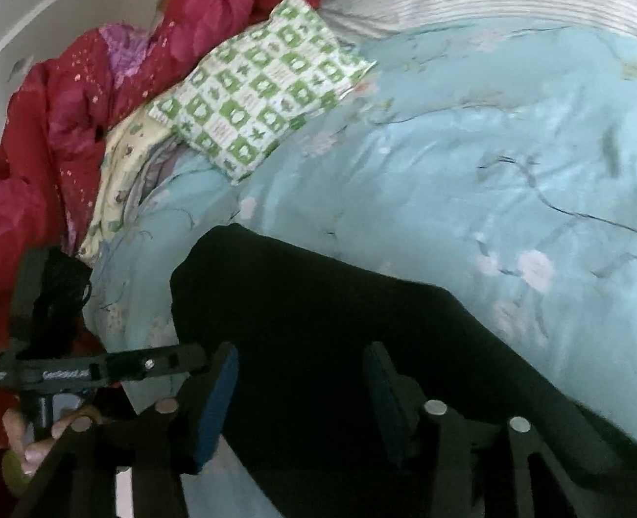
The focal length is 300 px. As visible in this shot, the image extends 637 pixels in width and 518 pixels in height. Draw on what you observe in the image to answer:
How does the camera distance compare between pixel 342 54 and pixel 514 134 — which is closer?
pixel 514 134

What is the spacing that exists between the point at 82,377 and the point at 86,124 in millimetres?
466

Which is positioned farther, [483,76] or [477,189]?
[483,76]

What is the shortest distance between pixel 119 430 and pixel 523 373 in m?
0.166

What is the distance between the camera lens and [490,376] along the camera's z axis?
4.81 inches

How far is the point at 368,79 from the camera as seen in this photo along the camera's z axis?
45.0 cm

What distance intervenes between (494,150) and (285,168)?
0.882 ft

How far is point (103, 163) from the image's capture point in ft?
1.390

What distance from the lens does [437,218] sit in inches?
9.19

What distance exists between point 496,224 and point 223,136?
0.412 meters

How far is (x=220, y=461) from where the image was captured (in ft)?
0.616

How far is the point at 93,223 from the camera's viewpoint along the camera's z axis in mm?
417

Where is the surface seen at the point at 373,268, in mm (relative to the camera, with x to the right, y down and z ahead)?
(44, 7, 241)

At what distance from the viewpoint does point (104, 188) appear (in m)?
0.430

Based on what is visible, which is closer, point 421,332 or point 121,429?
point 121,429

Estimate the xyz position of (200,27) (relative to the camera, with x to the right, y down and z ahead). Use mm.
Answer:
(-191, -400, 374)

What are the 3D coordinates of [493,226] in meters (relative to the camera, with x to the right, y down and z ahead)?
(0.133, -0.026, 0.200)

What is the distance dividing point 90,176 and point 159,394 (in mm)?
390

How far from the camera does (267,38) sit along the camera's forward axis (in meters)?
0.420

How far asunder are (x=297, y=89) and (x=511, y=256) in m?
0.427

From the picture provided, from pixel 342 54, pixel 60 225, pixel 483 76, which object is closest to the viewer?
pixel 483 76

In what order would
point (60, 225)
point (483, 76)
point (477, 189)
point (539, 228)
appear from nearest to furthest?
1. point (539, 228)
2. point (477, 189)
3. point (483, 76)
4. point (60, 225)

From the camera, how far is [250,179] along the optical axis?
42.9cm
